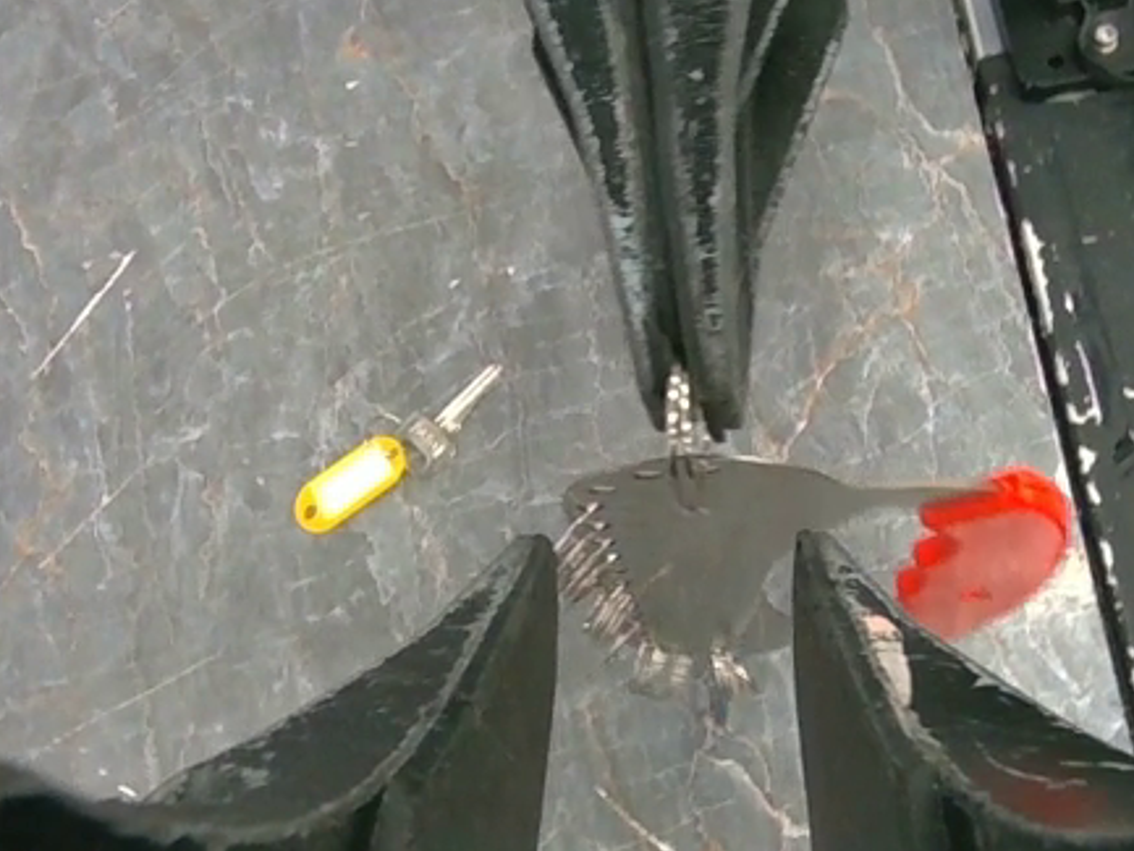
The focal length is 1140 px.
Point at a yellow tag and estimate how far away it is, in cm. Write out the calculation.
Pixel: (362, 477)
Edge pixels: (297, 522), (402, 448)
Size in the image = √((402 − 297)² + (522 − 448)²) = 128 px
Real size ≈ 5.0 cm
Distance from the camera = focal length × real size / size in the image = 1140 × 5.0 / 128 = 44.5 cm
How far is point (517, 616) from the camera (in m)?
0.118
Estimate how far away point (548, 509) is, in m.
0.415
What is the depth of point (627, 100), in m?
0.133
